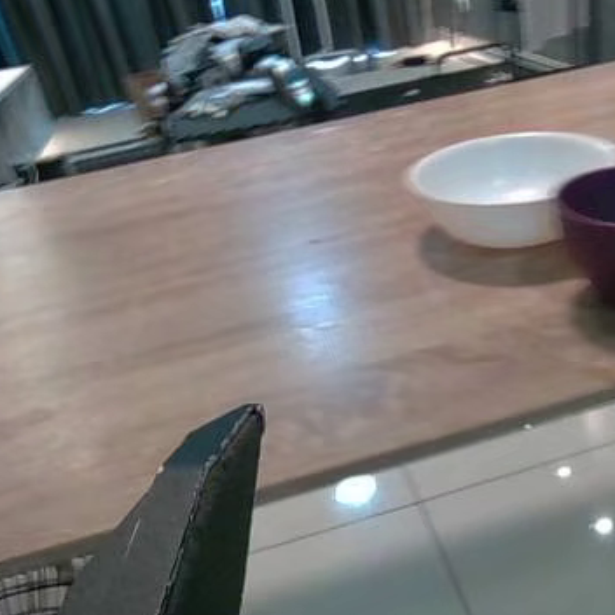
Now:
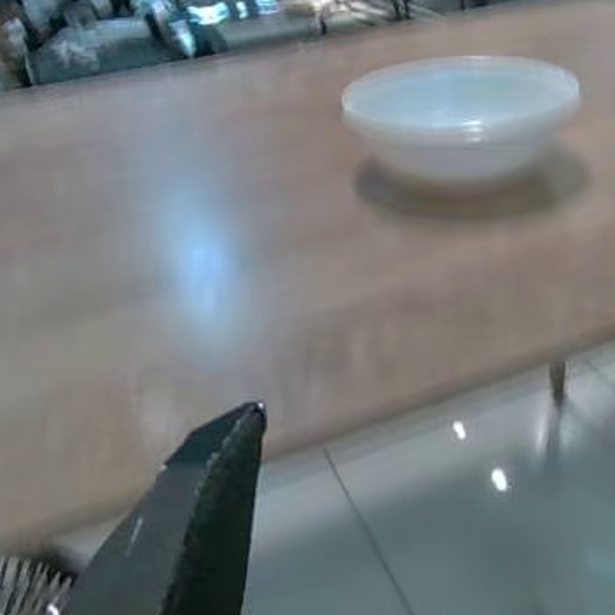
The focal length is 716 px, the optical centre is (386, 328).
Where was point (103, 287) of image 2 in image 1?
[200, 333]
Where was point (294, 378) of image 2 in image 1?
[339, 415]
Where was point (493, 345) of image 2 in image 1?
[510, 393]
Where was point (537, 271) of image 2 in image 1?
[562, 329]
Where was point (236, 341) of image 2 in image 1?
[298, 383]
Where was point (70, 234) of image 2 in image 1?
[179, 288]
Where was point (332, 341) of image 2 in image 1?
[375, 385]
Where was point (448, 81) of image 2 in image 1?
[508, 152]
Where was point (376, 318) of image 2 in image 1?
[415, 367]
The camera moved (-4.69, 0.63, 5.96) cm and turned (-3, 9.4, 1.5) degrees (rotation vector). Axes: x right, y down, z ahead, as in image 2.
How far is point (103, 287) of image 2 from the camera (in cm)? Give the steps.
Match in image 1: (200, 333)
Lens distortion: small
Without the rotation = (200, 333) rotated by (3, -9.4, -1.5) degrees = (67, 301)
Parallax in x = 67 - 103 = -36 px
Pixels from centre = 67 - 386 = -319 px
Depth = (focal length * move right - pixels from centre * move ahead) / parallax = (716 * (-4.69) - (-319) * 5.96) / (-36) = (-3358.04 - (-1901.24)) / (-36) = -1456.8 / (-36) = 40.5 cm
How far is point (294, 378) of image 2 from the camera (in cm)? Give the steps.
Match in image 1: (339, 415)
Lens distortion: small
Without the rotation = (339, 415) rotated by (3, -9.4, -1.5) degrees = (221, 382)
Parallax in x = 221 - 294 = -73 px
Pixels from centre = 221 - 386 = -165 px
Depth = (focal length * move right - pixels from centre * move ahead) / parallax = (716 * (-4.69) - (-165) * 5.96) / (-73) = (-3358.04 - (-983.4)) / (-73) = -2374.64 / (-73) = 32.5 cm
